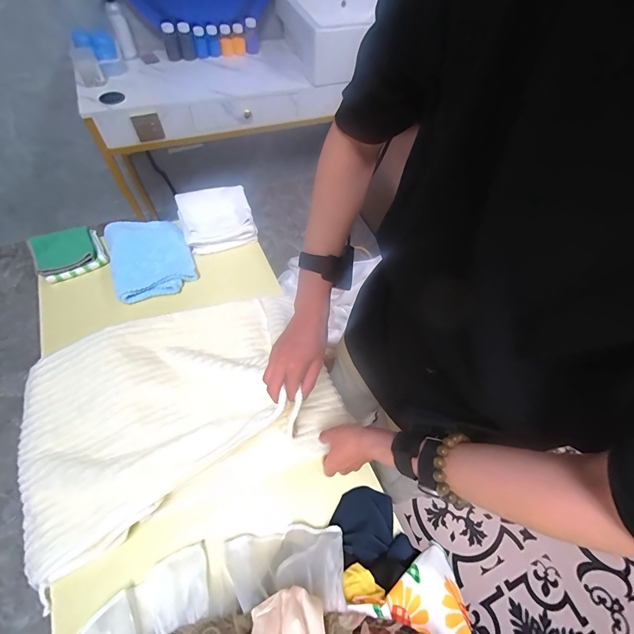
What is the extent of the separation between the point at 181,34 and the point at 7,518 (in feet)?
6.00

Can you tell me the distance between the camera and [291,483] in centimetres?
54.7

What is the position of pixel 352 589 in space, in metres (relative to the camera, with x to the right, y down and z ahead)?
(0.047, 0.366, 0.424)

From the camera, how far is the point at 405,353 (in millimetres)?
434

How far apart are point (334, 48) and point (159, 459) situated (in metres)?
1.50

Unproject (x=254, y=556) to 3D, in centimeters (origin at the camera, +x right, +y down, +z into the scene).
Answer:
(-9.3, 35.7, 47.1)

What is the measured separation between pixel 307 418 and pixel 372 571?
24.4 cm

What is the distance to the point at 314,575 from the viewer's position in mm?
427

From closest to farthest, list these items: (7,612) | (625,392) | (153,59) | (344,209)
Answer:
(625,392) < (344,209) < (7,612) < (153,59)

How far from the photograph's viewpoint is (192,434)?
0.50 meters

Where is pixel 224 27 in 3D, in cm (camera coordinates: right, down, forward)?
(-35.1, -110.1, 120.3)

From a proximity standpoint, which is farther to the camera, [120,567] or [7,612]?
[7,612]

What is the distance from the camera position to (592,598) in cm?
107.6

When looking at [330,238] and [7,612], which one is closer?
[330,238]

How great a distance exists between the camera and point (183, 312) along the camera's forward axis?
659 mm

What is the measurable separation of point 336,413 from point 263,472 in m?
0.17

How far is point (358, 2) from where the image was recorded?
1.24 m

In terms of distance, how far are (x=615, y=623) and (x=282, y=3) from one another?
247.6 cm

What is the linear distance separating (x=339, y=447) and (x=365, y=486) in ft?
0.48

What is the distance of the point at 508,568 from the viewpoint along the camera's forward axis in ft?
3.61

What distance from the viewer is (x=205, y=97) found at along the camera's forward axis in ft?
3.70

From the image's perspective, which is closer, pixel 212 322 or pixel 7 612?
pixel 212 322

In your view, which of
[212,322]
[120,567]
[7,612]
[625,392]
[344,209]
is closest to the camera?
[625,392]
